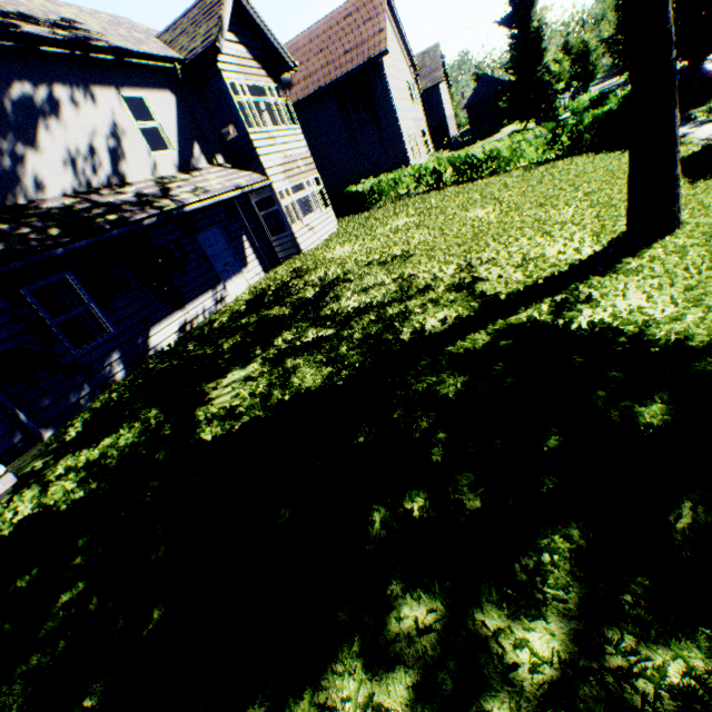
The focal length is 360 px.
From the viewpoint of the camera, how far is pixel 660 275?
5523 mm

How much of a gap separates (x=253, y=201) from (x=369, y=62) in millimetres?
13551

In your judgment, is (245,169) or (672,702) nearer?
(672,702)

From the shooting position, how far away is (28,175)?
7.32 m

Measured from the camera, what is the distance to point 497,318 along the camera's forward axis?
5504 millimetres

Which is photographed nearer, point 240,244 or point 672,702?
point 672,702

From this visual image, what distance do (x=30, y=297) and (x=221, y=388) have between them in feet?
14.8

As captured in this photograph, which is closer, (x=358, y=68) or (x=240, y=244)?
(x=240, y=244)

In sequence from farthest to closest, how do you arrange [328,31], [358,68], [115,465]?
[328,31], [358,68], [115,465]

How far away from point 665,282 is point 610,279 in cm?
70

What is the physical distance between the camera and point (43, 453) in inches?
256

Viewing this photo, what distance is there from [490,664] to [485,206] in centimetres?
1351

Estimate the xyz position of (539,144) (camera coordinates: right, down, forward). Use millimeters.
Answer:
(9149, -10595, 17797)

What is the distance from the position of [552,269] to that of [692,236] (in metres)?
2.45

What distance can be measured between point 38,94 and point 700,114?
23.7 m

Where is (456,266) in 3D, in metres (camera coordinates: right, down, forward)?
(2.26, -2.01, 8.00)

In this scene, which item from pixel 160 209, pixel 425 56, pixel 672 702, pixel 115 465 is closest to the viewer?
pixel 672 702

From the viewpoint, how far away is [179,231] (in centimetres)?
1041

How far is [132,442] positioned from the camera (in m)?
5.46

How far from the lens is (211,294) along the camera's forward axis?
11.1m

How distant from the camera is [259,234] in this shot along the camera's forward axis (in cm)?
1366

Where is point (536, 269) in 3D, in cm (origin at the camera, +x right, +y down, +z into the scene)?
(342, -163, 674)

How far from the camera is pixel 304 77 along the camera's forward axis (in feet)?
75.6
